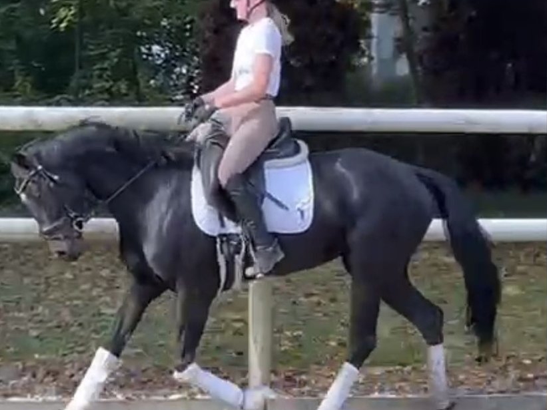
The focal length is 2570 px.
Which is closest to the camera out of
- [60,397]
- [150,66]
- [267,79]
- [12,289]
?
[267,79]

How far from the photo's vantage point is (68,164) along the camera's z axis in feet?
34.8

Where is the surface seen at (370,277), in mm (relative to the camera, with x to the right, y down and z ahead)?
(406, 304, 10781)

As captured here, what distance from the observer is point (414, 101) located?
25328 millimetres

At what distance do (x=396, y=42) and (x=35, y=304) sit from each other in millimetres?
9247

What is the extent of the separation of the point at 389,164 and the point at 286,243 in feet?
2.22

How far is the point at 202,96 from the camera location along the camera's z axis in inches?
418

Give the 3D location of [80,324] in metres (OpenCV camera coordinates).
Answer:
(-1.25, 0.77, 16.56)

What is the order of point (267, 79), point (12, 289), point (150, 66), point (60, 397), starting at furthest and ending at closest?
point (150, 66)
point (12, 289)
point (60, 397)
point (267, 79)

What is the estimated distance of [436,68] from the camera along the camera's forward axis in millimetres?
25348

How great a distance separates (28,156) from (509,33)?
50.1ft

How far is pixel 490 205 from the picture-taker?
2313 centimetres

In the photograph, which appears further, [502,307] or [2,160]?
[2,160]

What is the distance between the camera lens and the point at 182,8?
2379 cm

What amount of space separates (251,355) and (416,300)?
2.85 ft

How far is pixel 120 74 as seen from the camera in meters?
24.7

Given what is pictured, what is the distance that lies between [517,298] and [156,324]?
9.70 feet

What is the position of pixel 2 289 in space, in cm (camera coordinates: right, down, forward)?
(-198, 62, 1875)

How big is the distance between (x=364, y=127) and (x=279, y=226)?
1.01 metres

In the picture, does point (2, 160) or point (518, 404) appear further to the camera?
point (2, 160)

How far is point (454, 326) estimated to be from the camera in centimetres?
1611

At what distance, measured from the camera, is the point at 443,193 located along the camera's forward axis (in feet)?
36.4

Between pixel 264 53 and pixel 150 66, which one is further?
pixel 150 66
